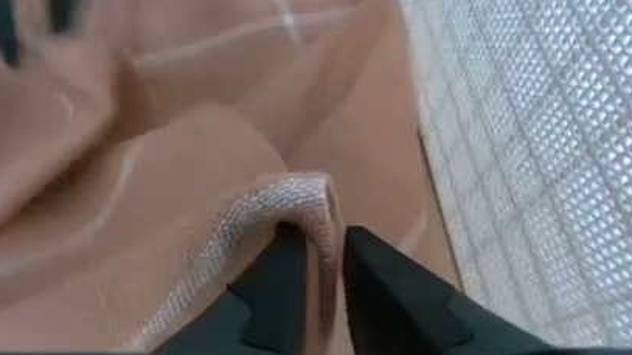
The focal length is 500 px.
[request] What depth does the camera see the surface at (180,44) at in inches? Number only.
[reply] 11.6
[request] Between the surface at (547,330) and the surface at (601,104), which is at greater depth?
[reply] surface at (547,330)
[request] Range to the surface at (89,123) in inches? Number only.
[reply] 9.1
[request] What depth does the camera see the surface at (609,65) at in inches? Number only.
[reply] 5.8
